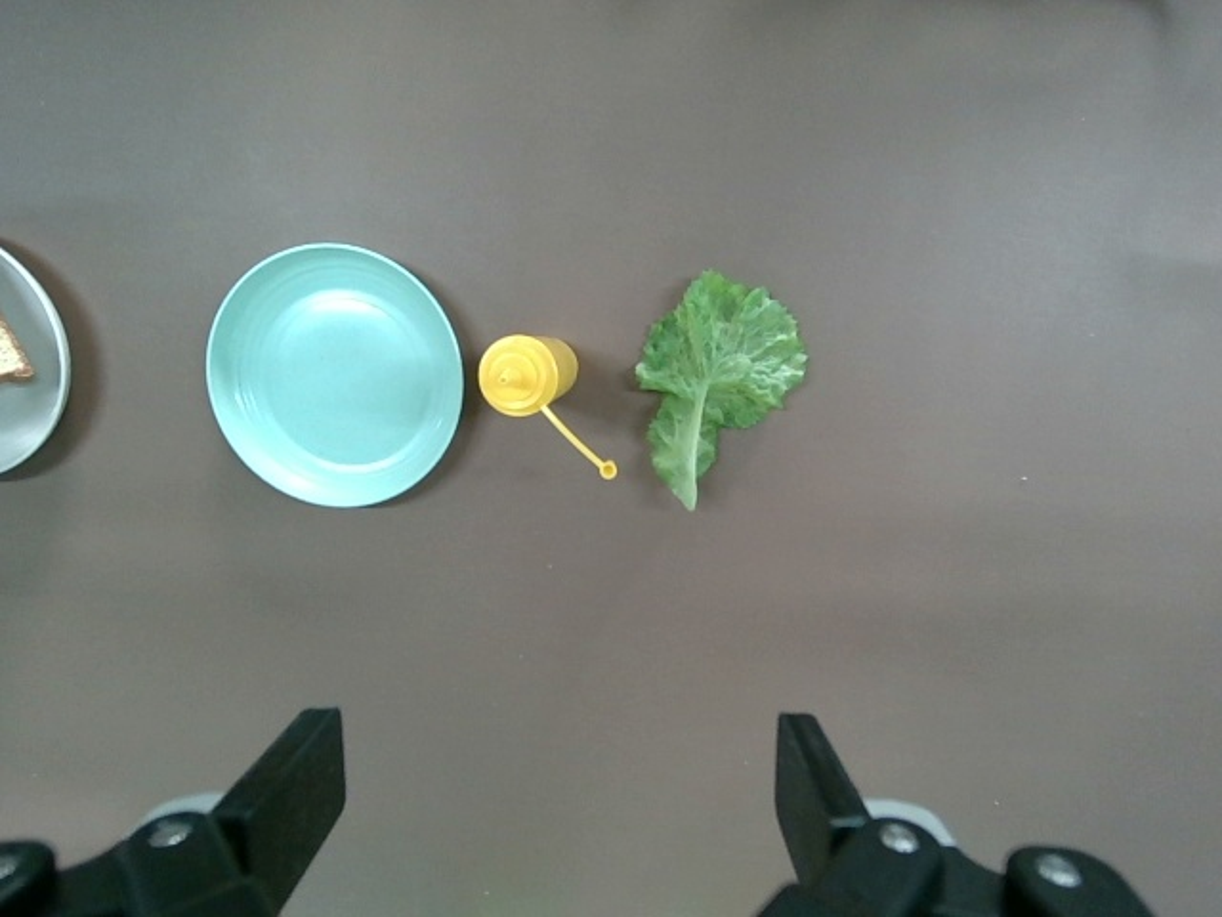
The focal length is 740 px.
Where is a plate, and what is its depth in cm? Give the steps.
Location: (333, 348)
Edge pixels: (335, 243), (335, 505)
Apparent span = 505 - 243 = 262 px
Physical span ≈ 19.9 cm
Depth = focal length * physical span / apparent span = 740 * 19.9 / 262 = 56.2 cm
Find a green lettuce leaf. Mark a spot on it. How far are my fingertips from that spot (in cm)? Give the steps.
Where the fingertips would meet: pixel (566, 730), depth ≈ 16.4 cm
Green lettuce leaf: pixel (722, 358), depth ≈ 54.7 cm
Forward = object depth - fingertip depth = 54.7 - 16.4 = 38.3 cm
Right of the fingertips ≈ 9.0 cm
Down from the fingertips ≈ -13.6 cm
Distance = sqrt(forward^2 + right^2 + down^2) = sqrt(38.3^2 + 9.0^2 + (-13.6)^2) = 41.6 cm
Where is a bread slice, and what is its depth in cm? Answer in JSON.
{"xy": [14, 363], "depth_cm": 55.1}
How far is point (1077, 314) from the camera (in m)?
0.55
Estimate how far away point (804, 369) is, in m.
0.56
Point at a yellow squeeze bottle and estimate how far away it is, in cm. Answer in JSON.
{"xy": [527, 371], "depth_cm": 42.5}
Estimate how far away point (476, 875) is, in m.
0.66
